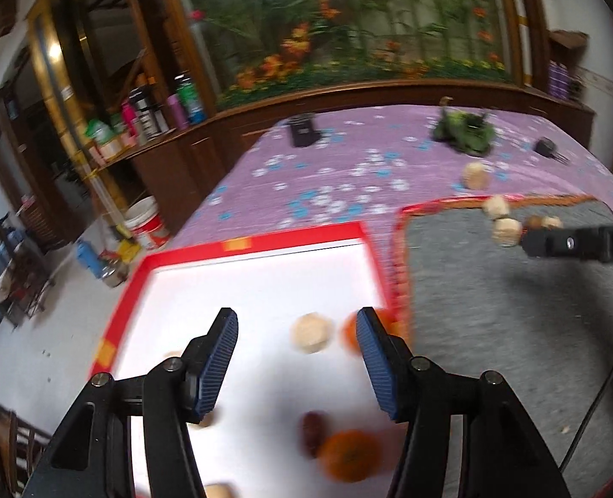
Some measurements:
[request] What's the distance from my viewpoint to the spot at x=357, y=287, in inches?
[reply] The distance between the lens and the spot at x=357, y=287 is 9 inches.
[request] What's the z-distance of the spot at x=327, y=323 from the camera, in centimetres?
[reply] The z-distance from the camera to the spot at x=327, y=323 is 19 centimetres.
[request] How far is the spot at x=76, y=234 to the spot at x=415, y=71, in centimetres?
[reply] Straight-line distance, the spot at x=76, y=234 to the spot at x=415, y=71: 413 centimetres.
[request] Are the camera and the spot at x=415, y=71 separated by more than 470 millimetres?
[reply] yes
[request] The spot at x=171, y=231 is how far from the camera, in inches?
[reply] The range from the camera to the spot at x=171, y=231 is 70 inches.
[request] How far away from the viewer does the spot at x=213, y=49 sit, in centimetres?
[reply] From the viewpoint of this photo, the spot at x=213, y=49 is 109 centimetres away.
